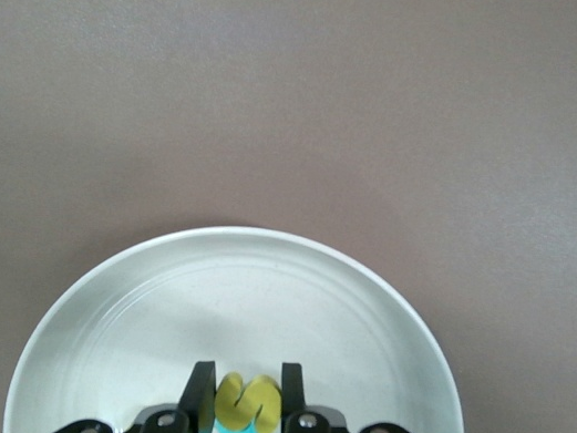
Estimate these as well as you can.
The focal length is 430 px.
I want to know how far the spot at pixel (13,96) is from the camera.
19.1 cm from the camera.

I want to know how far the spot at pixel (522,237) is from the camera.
19.9 cm from the camera.

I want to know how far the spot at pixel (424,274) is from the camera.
20.0 cm from the camera.

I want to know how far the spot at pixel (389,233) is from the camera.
19.8 cm from the camera.

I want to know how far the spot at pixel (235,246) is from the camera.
18.3 cm from the camera.

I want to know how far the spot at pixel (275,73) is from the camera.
19.3 cm from the camera.

